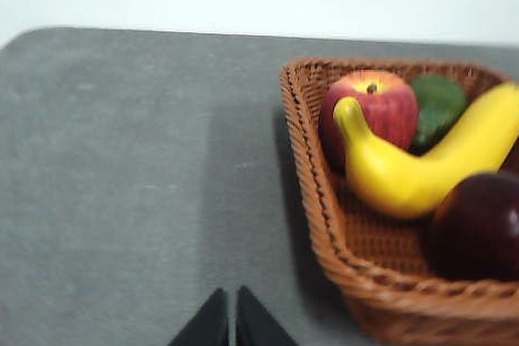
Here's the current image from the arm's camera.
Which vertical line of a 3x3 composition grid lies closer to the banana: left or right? right
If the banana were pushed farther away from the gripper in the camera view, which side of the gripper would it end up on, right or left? right
